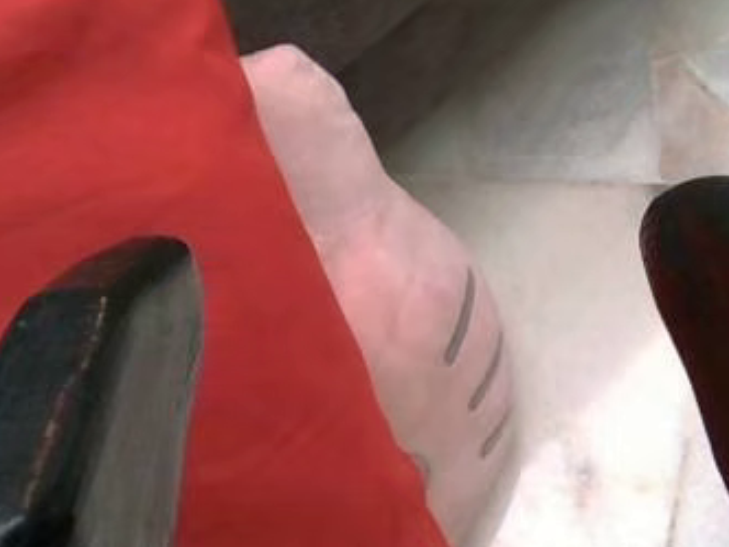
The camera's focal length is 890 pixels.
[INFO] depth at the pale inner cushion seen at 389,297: 49.9 cm
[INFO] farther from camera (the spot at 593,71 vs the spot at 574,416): The spot at 593,71
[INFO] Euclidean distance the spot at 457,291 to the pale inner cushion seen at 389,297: 6.0 cm
